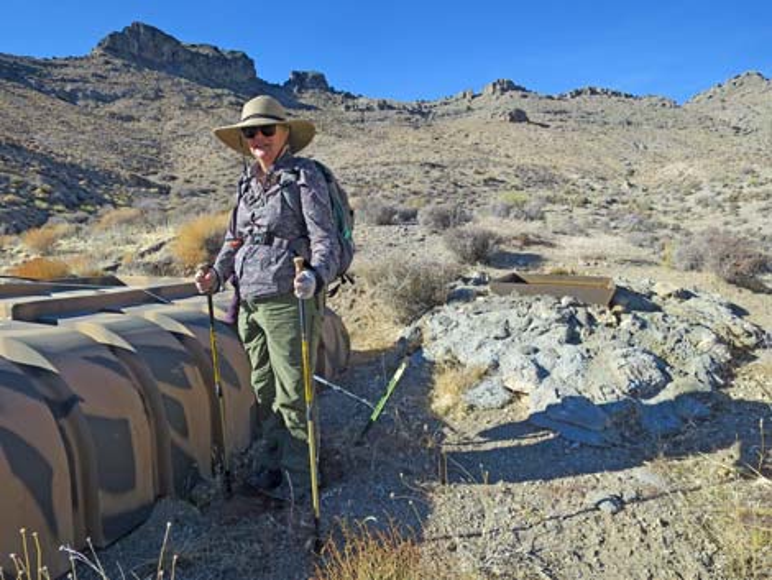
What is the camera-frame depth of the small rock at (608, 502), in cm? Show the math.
Opposite edges: (591, 500), (623, 506)
Real size parallel to the image plane ≈ 18.6 cm
Size in pixels = √((623 - 591)² + (506 - 500)²) = 33 px
Focal length ≈ 620 px
Depth = focal length × real size / size in pixels = 620 × 18.6 / 33 = 349.5 cm
